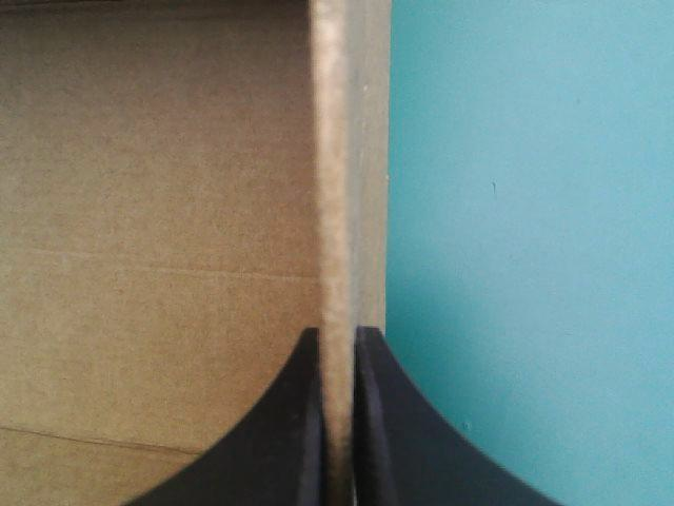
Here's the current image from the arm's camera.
How far into the scene is the spot at pixel (x=567, y=49), counting from the camera? Use cm. Leave out the unit.
40.3
At what distance from the camera does the spot at pixel (x=493, y=93) appear? Use cm. Leave out the unit.
40.9
Could you work out the distance between the spot at pixel (x=289, y=456) and the spot at pixel (x=72, y=117)? Use cm. Leave out the unit.
15.9
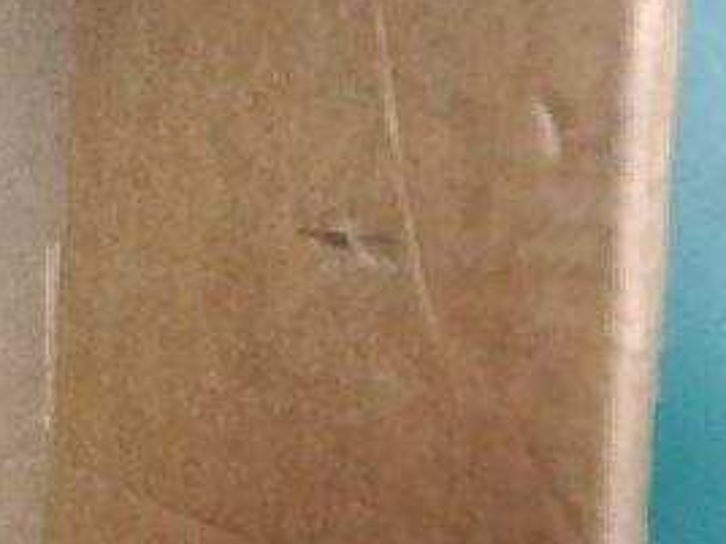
How far into the scene is the spot at pixel (x=299, y=133), counting from the camera? Use cm. Leave out the unit.
13.1
At what distance from the camera does the spot at pixel (x=386, y=79) appear? Use cm. Leave out the unit.
11.8
Could you work out the distance between the spot at pixel (x=299, y=133) and the spot at pixel (x=345, y=166)? Use cm. Leave out the unit.
0.9
